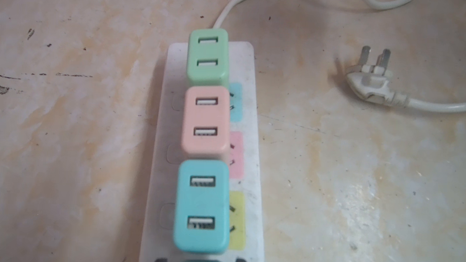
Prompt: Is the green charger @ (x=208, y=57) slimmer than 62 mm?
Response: yes

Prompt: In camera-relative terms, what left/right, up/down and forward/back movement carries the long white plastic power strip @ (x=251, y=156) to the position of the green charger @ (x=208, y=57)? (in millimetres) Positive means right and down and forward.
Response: [-31, -57, -25]

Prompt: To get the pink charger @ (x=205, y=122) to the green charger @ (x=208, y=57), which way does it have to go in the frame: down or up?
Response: up

